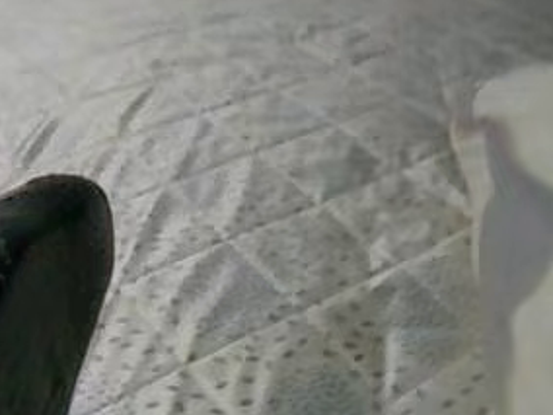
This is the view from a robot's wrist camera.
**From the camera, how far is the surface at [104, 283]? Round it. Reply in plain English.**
I'd say 11 cm.

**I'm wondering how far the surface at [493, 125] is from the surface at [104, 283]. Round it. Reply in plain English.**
Roughly 53 cm in a straight line.

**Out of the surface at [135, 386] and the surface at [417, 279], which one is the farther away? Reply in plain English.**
It's the surface at [417, 279].

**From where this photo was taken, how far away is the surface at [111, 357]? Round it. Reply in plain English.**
About 55 cm.

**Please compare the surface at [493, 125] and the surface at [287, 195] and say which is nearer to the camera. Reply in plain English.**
That's the surface at [493, 125].

